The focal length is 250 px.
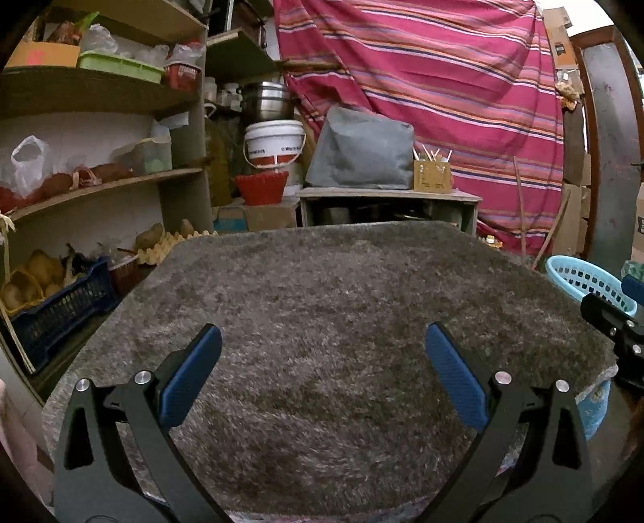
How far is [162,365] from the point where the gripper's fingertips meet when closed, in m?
0.083

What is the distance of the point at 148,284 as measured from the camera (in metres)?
0.370

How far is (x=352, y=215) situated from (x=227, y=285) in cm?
83.6

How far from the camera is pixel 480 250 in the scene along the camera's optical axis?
442mm

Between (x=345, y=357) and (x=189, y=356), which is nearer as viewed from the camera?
(x=189, y=356)

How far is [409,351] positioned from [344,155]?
0.955 meters

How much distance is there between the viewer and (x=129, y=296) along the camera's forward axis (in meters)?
0.329

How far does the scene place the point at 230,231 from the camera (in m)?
0.931

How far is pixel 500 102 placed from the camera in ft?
3.259

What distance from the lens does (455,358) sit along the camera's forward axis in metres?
0.079

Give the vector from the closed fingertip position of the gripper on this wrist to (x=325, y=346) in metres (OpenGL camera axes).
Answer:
(0.003, -0.055, -0.108)

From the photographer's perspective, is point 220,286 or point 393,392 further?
point 220,286

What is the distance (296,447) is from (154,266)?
0.772 meters

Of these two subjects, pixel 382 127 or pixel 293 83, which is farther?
pixel 293 83

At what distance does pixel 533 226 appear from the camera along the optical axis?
3.982ft

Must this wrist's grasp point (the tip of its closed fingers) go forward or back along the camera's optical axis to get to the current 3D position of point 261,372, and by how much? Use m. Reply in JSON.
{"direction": "forward", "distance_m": 0.075}

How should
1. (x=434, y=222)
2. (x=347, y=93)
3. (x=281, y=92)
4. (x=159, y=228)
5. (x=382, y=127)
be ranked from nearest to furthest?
1. (x=434, y=222)
2. (x=159, y=228)
3. (x=382, y=127)
4. (x=281, y=92)
5. (x=347, y=93)

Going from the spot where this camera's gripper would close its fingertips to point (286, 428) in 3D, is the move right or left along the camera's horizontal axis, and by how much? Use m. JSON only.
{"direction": "left", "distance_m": 0.026}

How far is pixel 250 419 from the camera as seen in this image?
0.157m

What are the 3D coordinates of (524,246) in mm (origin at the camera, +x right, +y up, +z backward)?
(1300, 65, -1206)

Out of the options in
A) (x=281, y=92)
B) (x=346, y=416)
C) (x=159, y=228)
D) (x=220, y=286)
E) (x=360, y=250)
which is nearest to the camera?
(x=346, y=416)

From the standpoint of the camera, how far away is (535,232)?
4.007ft

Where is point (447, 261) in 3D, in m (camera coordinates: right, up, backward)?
(0.226, -0.009, -0.408)

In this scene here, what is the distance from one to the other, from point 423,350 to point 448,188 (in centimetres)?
89.2

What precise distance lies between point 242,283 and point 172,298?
4.63 inches

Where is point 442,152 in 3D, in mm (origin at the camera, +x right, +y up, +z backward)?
(652, 569, -1155)

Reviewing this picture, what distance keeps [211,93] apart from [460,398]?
1.322m
